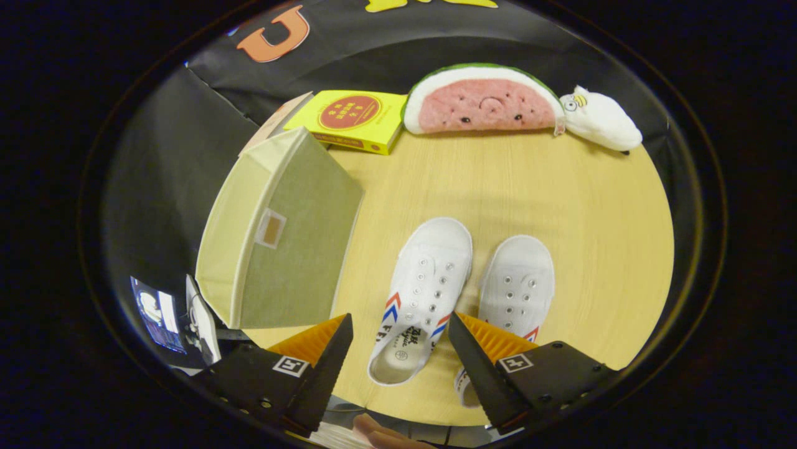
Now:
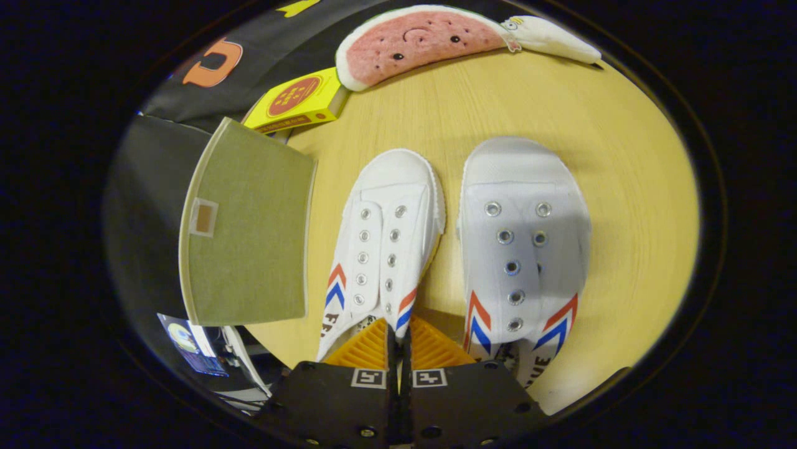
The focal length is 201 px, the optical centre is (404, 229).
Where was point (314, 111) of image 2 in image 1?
[372, 142]
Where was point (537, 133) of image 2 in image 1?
[543, 218]
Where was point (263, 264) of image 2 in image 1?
[310, 276]
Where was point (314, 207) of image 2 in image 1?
[359, 234]
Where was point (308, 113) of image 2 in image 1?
[365, 141]
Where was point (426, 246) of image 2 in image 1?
[461, 289]
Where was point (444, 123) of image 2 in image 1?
[483, 196]
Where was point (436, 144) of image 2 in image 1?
[475, 212]
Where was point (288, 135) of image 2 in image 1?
[330, 150]
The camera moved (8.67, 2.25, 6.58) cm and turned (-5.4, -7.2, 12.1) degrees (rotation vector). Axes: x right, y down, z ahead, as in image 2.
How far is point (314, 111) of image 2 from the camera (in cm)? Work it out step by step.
In image 1: (372, 142)
Lens distortion: too large to triangulate
Estimated depth ≈ 23.8 cm
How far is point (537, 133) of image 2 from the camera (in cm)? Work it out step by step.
In image 1: (543, 218)
Lens distortion: too large to triangulate
Estimated depth ≈ 13.6 cm
